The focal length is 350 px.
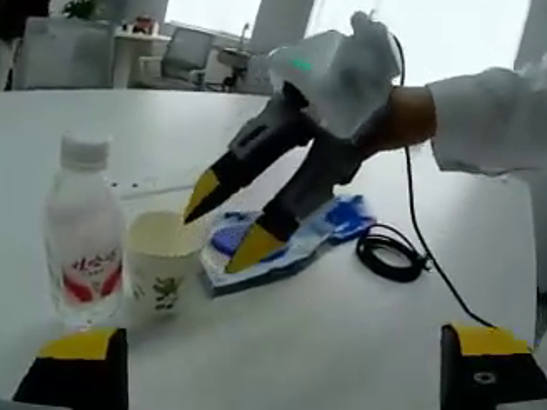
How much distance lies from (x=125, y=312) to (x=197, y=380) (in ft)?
0.313

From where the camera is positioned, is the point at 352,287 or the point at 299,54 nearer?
the point at 299,54

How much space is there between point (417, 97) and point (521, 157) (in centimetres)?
11.0

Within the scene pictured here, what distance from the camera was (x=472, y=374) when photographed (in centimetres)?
8.0

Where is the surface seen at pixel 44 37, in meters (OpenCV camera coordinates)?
(-1.020, -0.708, 1.172)

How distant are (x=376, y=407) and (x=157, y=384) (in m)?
0.188

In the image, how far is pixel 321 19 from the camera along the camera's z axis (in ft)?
8.946

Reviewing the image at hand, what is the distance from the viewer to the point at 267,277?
407 mm

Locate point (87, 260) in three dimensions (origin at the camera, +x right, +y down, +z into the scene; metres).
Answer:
(-0.121, 0.038, 0.206)

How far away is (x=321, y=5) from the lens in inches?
105.85

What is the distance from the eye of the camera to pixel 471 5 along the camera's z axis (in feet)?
6.333

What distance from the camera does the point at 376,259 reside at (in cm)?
47.9

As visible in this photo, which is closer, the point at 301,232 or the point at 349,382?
the point at 349,382

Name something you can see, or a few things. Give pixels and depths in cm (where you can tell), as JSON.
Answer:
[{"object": "blue-and-white packet", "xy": [292, 234]}, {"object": "paper cup", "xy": [164, 259], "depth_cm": 26.9}, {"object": "coiled black cable", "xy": [392, 255]}, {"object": "clear water bottle", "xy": [85, 237]}]

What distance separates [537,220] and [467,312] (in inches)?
85.13

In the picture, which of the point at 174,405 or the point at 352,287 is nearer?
the point at 174,405

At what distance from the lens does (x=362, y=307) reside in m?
0.399

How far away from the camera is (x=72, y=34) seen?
1.262 metres
